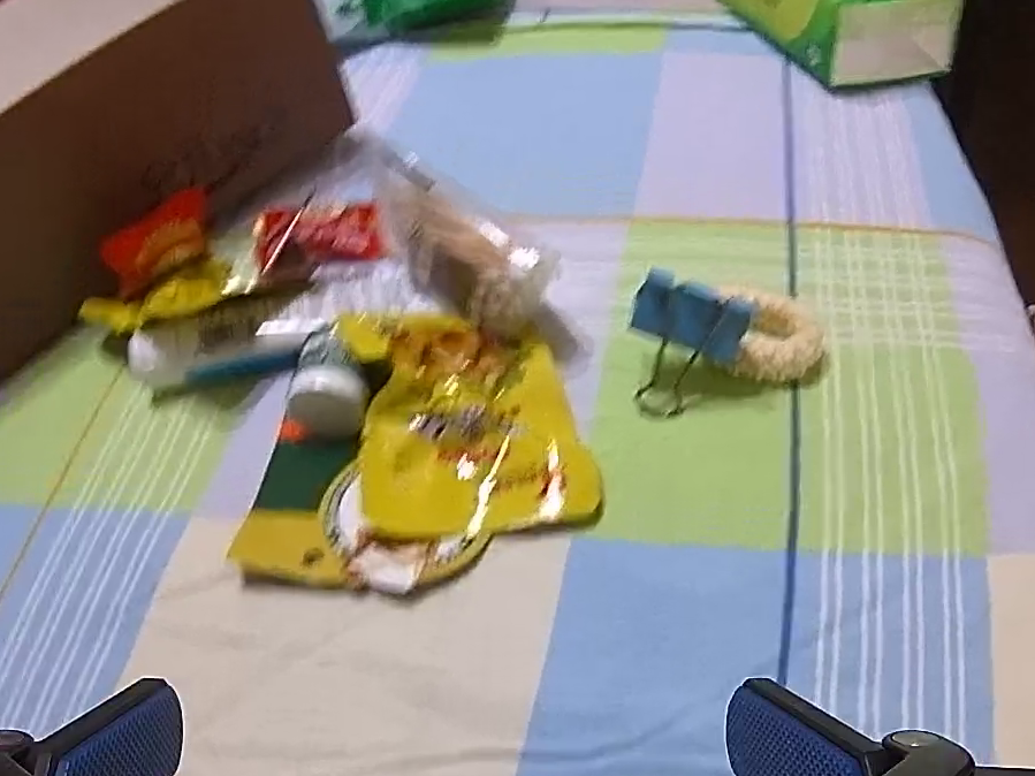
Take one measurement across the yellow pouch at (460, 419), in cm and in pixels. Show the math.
Actual size: about 7.5 cm
Edges: (362, 434), (568, 404)
Apparent size = sqrt((568 - 362)^2 + (434 - 404)^2) = 208 px
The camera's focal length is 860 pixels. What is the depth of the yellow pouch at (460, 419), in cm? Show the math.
Depth = focal length * actual size / apparent size = 860 * 7.5 / 208 = 31.0 cm
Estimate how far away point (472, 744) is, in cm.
25.3
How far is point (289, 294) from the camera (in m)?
0.360
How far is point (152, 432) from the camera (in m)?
0.355
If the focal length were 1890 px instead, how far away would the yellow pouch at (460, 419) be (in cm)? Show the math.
Depth = focal length * actual size / apparent size = 1890 * 7.5 / 208 = 68.1 cm
